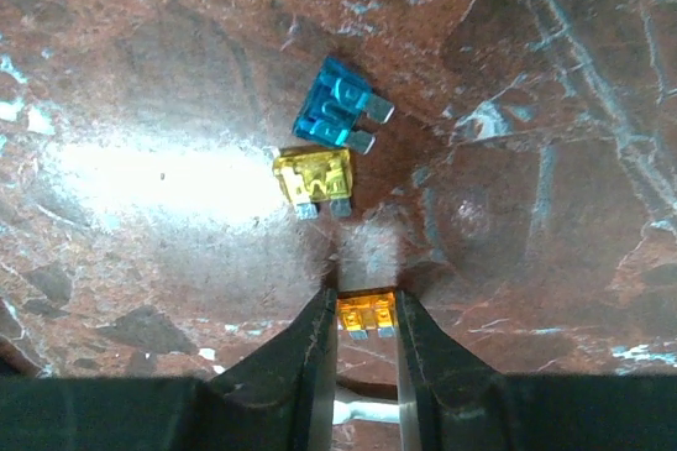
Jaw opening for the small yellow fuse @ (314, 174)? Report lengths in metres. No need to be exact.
Looks like 0.02 metres.
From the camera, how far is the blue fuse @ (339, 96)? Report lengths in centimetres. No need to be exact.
Approximately 11 centimetres.
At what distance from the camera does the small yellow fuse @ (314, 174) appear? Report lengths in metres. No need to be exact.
Looks like 0.12 metres.
